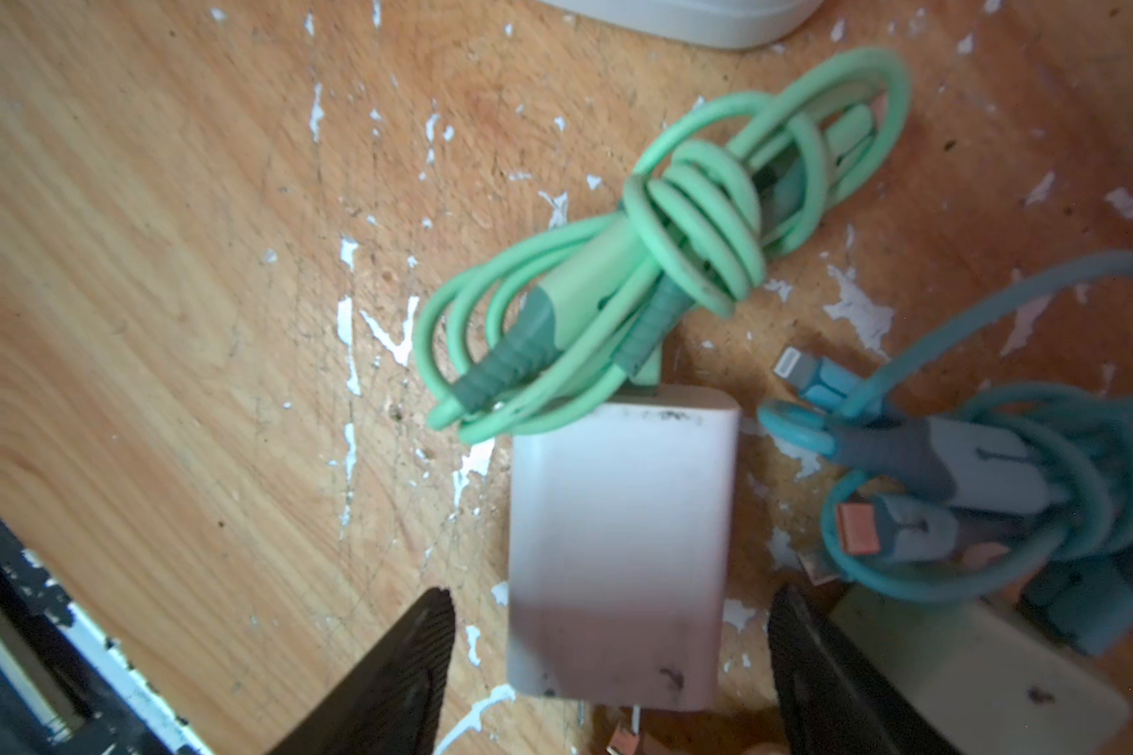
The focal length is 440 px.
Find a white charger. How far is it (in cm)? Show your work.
Position in the image: (620, 507)
Edges: (603, 704), (629, 394)
Apparent size = √((629 − 603)² + (704 − 394)²) = 311 px
Physical size ≈ 6.1 cm
Distance from the camera = focal length × physical size / apparent size = 440 × 6.1 / 311 = 8.6 cm
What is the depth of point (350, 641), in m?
0.121
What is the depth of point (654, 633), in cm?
8.9
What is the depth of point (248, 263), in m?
0.112
